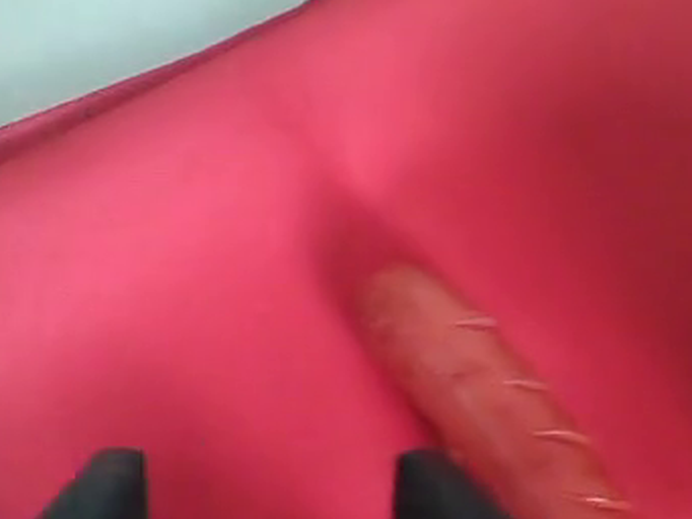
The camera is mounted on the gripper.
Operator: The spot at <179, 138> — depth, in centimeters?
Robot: Roughly 27.9 centimeters.
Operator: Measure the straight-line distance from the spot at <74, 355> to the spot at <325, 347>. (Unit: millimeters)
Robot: I'd say 65 millimeters.
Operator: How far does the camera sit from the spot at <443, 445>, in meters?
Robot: Looks like 0.245 meters.
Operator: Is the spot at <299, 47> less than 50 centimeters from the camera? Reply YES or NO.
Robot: YES
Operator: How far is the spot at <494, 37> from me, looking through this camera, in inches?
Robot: The camera is 11.7 inches from the spot at <494, 37>.
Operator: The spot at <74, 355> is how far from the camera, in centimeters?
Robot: The depth is 25.4 centimeters.
